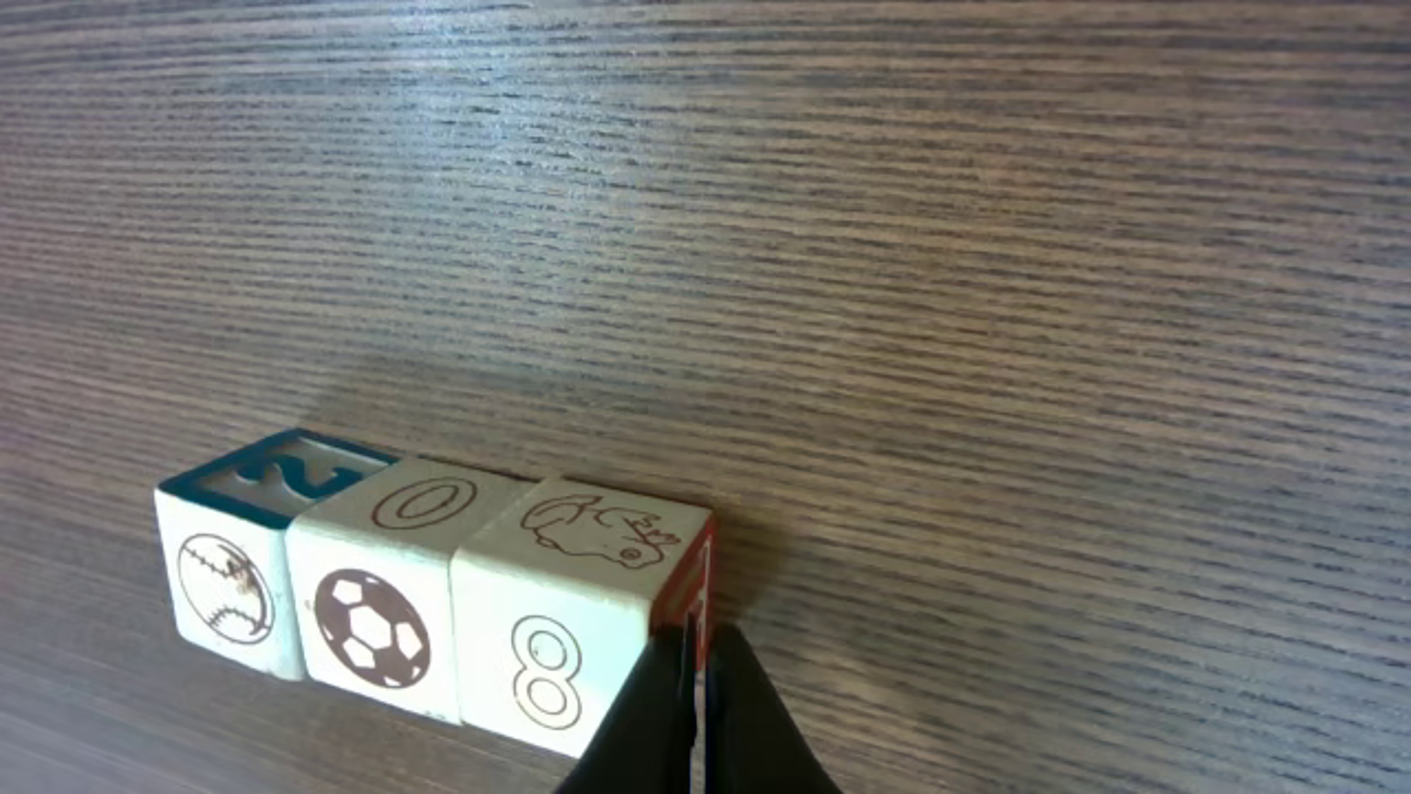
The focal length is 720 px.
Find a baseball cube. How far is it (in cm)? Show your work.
Position in the image: (232, 503)
Endpoints: (202, 647), (293, 431)
Size in the image = √((293 - 202)² + (647 - 431)²) = 234 px
True size ≈ 4.0 cm
Distance from the camera = focal length × true size / size in the image = 720 × 4.0 / 234 = 12.3 cm
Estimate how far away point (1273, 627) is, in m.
0.095
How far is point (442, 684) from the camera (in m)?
0.106
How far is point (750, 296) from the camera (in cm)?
10.5
